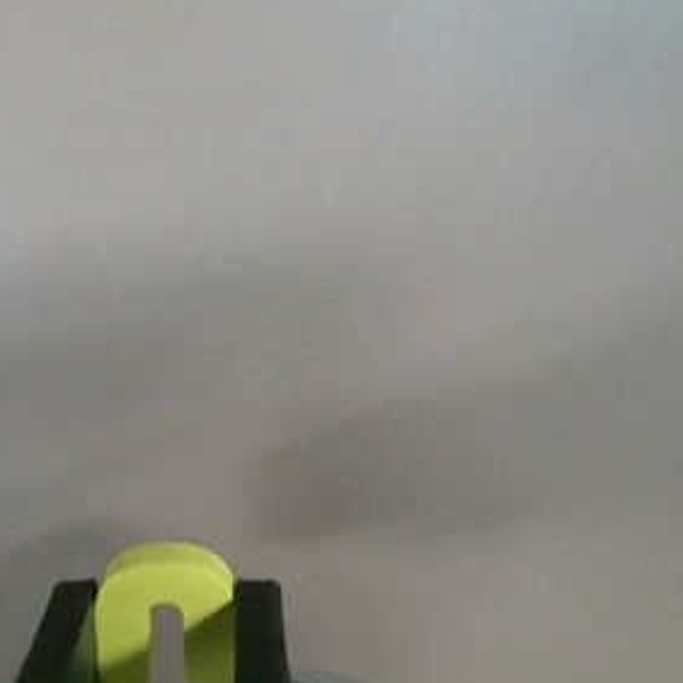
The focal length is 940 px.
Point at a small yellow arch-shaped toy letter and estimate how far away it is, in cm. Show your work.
Location: (182, 575)
Endpoints: (95, 621), (233, 621)
Size in pixels = 233 − 95 = 138 px
Actual size ≈ 2.2 cm
Distance = focal length × actual size / size in pixels = 940 × 2.2 / 138 = 15.0 cm
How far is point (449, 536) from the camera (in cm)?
21.0
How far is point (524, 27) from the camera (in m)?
0.192
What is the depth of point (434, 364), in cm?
20.4
